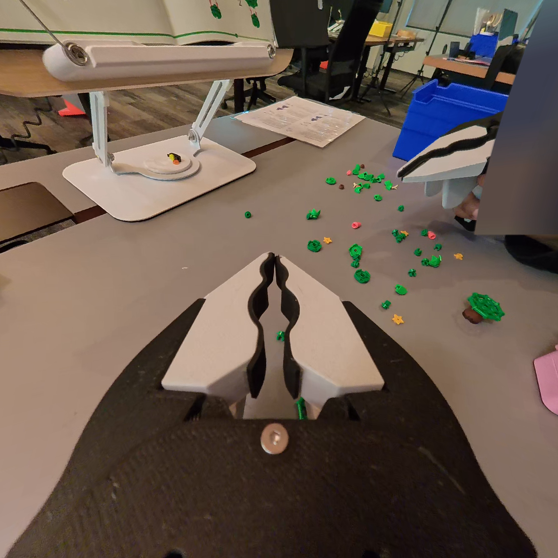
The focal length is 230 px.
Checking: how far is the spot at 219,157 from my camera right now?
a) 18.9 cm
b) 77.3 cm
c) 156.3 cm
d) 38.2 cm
d)
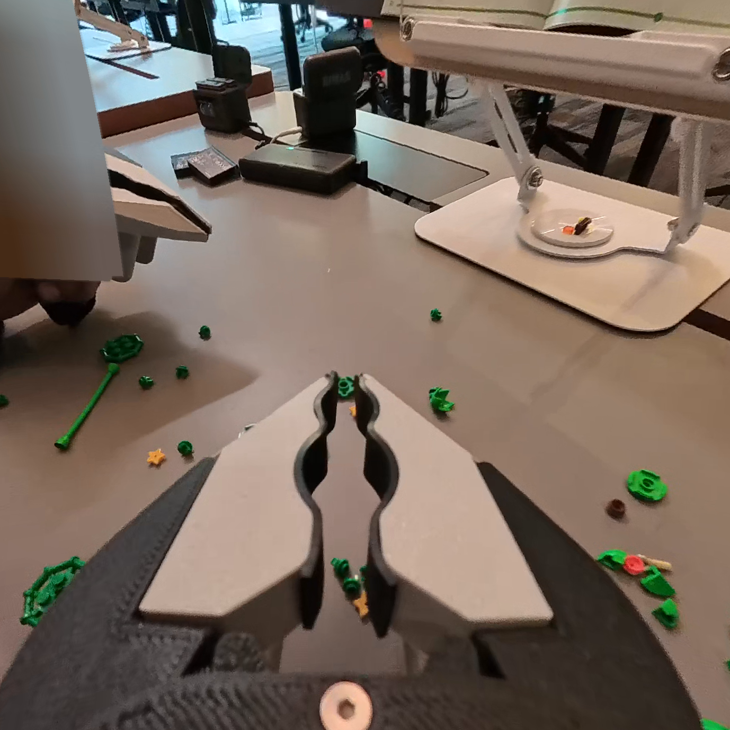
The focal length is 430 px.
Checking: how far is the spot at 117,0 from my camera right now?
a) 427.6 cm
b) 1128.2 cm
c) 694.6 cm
a)
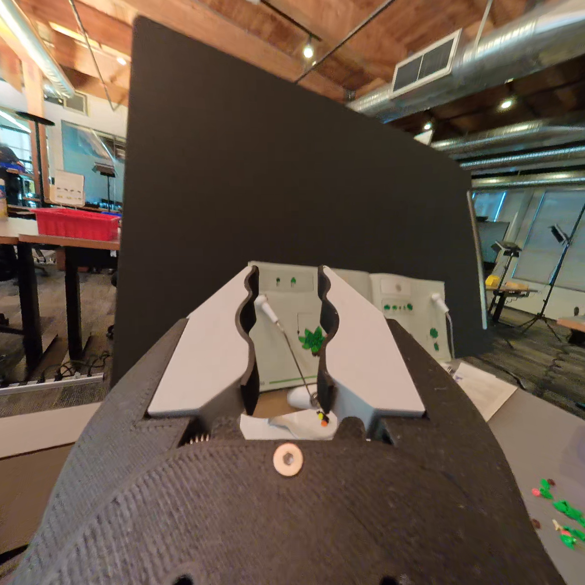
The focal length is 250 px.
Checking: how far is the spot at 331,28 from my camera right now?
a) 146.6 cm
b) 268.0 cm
b)
